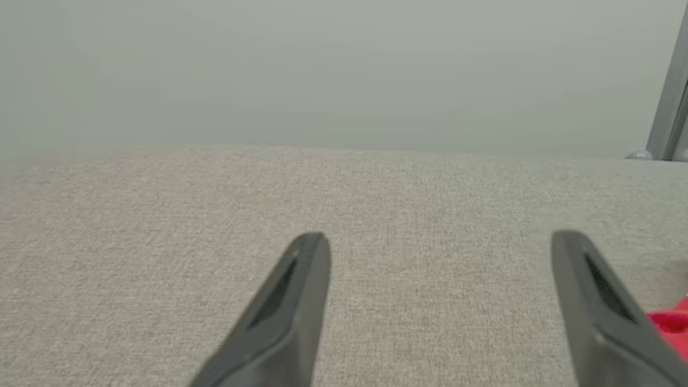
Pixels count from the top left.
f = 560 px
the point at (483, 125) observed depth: 722 millimetres
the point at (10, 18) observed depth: 755 millimetres
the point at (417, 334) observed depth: 238 millimetres
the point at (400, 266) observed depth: 284 millimetres
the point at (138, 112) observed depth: 792 millimetres
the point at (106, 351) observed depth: 253 millimetres
